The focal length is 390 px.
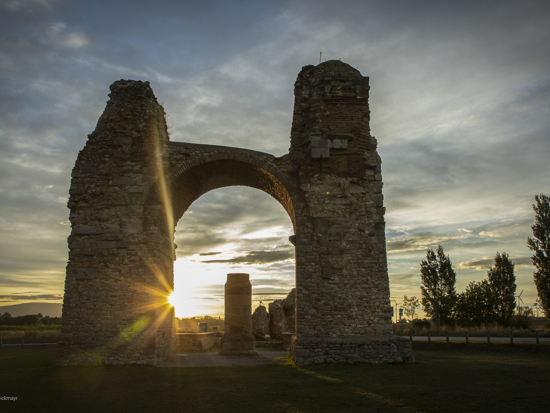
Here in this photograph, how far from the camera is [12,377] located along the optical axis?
9.72m

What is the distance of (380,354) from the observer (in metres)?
11.4

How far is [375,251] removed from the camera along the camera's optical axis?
483 inches

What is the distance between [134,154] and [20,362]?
8.00 meters

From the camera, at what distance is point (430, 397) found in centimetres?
707

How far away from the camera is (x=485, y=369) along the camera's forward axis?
33.9ft

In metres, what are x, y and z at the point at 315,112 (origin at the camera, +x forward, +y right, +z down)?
(13.08, 1.38, -3.19)

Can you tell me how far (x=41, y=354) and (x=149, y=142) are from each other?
36.0 ft

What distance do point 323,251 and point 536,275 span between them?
963 inches

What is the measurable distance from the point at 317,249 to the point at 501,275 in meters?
26.5

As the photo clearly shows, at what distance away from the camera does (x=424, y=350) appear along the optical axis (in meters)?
17.9

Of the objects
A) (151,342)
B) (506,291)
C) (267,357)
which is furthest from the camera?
(506,291)

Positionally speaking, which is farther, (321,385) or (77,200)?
(77,200)

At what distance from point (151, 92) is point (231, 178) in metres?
4.11

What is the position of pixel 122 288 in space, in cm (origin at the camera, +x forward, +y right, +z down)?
(1185, -462, 247)

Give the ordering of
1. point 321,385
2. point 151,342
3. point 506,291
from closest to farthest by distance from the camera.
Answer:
point 321,385 < point 151,342 < point 506,291

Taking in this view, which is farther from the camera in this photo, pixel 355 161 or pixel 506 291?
pixel 506 291

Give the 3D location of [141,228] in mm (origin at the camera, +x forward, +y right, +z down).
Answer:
(12242, -4185, 699)

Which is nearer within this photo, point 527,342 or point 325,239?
point 325,239

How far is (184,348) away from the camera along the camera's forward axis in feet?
57.3

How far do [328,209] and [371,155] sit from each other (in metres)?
2.39

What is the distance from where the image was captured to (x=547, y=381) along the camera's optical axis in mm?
8581

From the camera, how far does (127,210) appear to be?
1230cm
